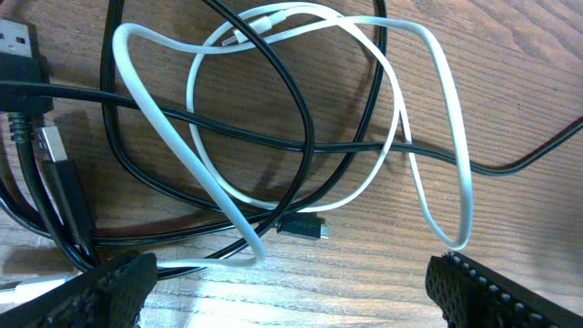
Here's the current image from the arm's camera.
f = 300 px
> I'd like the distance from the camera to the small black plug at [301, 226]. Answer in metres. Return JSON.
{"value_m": 0.14}
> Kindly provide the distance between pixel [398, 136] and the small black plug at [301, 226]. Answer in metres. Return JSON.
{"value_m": 0.08}
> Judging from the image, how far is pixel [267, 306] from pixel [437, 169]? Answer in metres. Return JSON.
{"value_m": 0.12}
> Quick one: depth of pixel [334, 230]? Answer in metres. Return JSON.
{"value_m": 0.16}
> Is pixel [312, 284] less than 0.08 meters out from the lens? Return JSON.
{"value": false}
